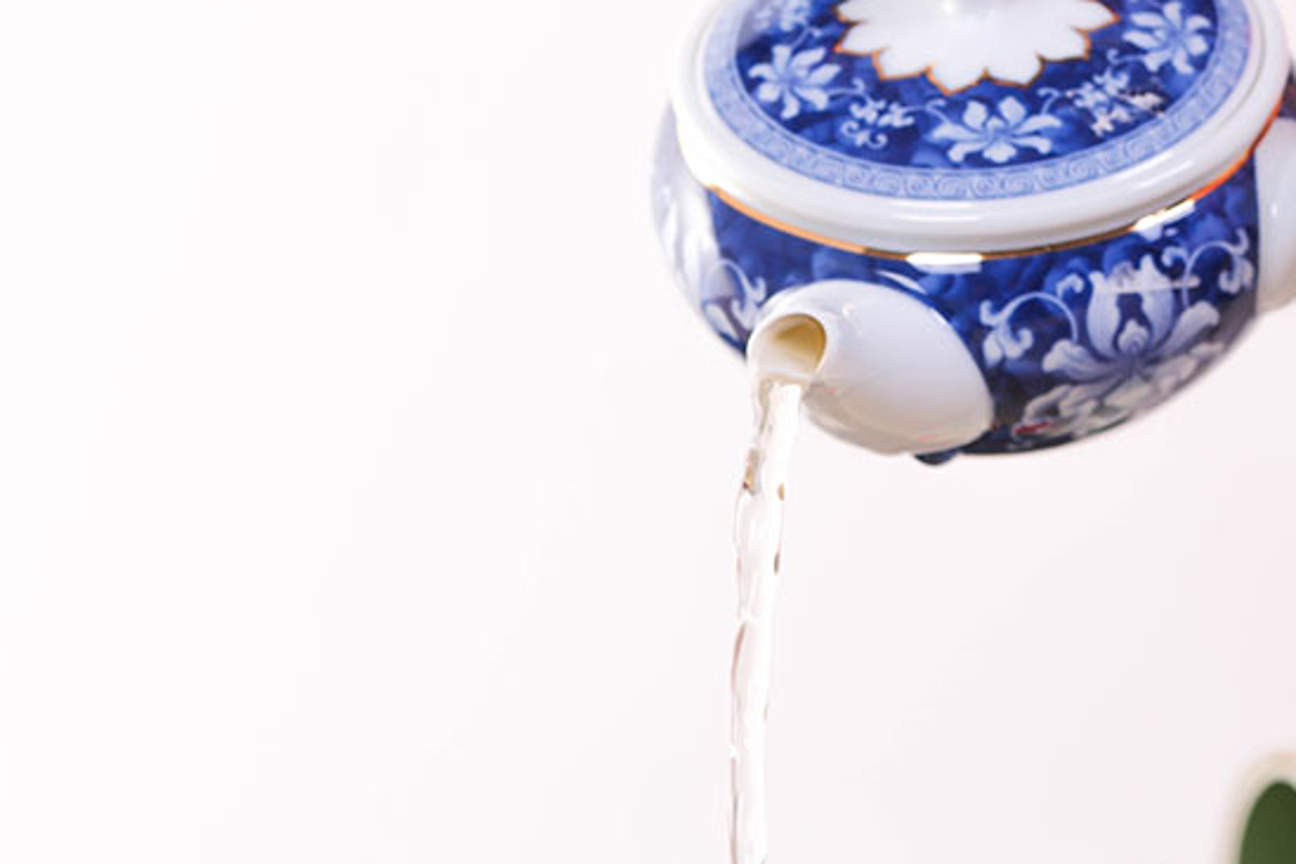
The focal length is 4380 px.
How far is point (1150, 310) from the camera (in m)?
0.59
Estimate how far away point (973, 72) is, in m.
0.58
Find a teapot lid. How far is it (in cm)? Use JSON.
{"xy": [980, 79], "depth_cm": 58.4}
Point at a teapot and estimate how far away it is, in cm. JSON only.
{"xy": [1051, 168], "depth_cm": 58.2}
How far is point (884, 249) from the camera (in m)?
0.59
